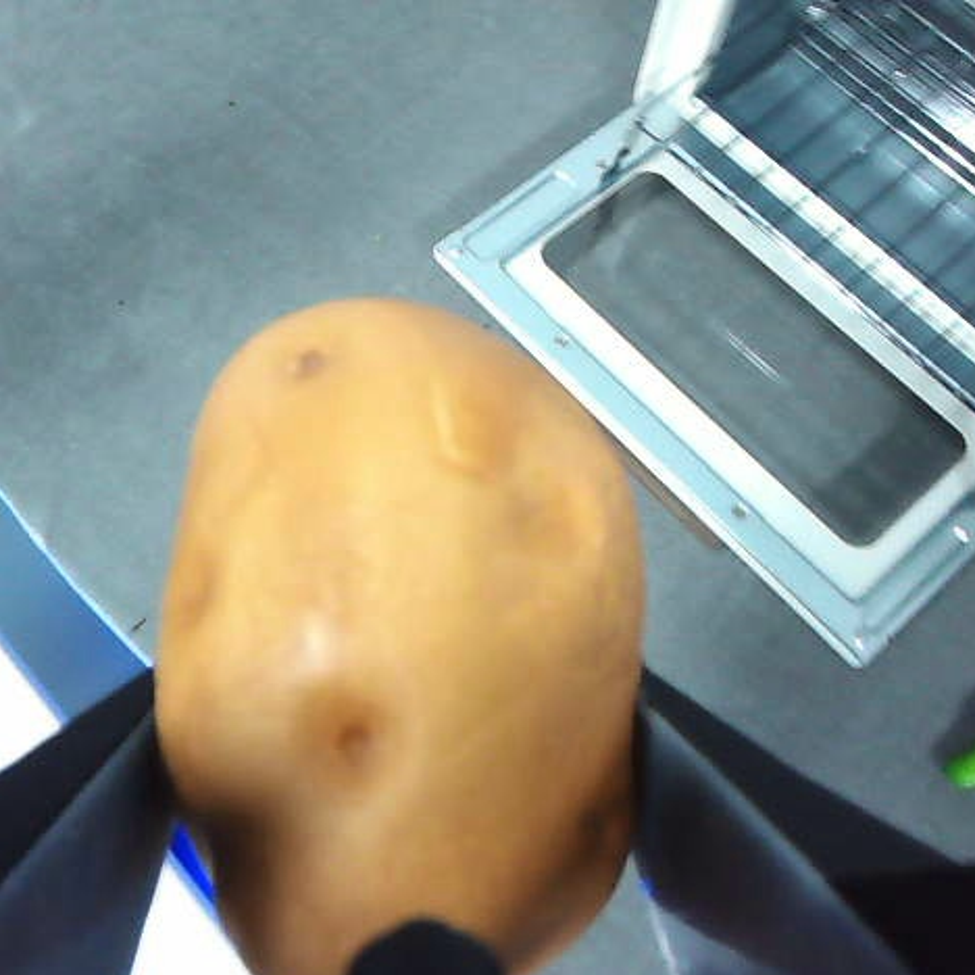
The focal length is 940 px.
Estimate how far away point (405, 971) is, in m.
0.07
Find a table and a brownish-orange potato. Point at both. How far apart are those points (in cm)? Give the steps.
Table: at (148, 251), depth ≈ 54.6 cm
Brownish-orange potato: at (396, 605), depth ≈ 8.7 cm
Gap in the image plane ≈ 21.5 cm
Depth gap = 54.6 − 8.7 = 45.9 cm
Total distance = √(gap in the image plane² + depth gap²) = √(21.5² + 45.9²) = 50.7 cm
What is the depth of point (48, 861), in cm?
8.5
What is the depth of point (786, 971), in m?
0.09
